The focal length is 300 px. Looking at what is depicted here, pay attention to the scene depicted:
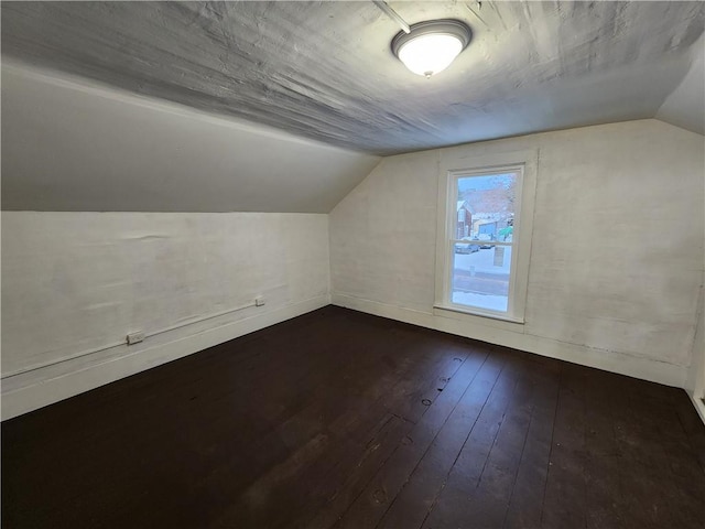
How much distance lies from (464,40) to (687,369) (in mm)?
3039

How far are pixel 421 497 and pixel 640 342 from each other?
2.36 metres

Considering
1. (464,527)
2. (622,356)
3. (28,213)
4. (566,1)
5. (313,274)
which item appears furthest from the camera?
(313,274)

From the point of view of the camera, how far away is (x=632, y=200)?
8.05 feet

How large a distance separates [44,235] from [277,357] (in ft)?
7.00

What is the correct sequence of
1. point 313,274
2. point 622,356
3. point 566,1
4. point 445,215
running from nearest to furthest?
point 566,1 < point 622,356 < point 445,215 < point 313,274

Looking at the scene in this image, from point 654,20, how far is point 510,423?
224 cm

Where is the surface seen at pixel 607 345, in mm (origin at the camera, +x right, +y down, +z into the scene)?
(2280, 724, 2668)

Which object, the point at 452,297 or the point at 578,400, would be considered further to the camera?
the point at 452,297

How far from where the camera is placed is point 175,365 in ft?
9.66

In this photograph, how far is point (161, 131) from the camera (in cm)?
202

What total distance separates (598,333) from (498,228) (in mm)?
1299

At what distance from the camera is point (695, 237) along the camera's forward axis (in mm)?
2273

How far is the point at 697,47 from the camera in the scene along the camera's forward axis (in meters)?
1.29

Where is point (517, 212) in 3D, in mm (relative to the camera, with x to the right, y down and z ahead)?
(1656, -526, 3002)

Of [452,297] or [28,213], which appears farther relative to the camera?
[452,297]

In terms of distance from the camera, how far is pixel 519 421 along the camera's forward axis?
2094mm

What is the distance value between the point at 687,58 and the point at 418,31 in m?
1.31

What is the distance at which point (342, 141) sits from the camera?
2895 mm

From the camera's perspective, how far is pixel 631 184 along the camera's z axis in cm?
245

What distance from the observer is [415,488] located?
160cm

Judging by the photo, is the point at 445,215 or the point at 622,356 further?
the point at 445,215

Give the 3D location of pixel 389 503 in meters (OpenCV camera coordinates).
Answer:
(0.19, 1.21, 1.52)
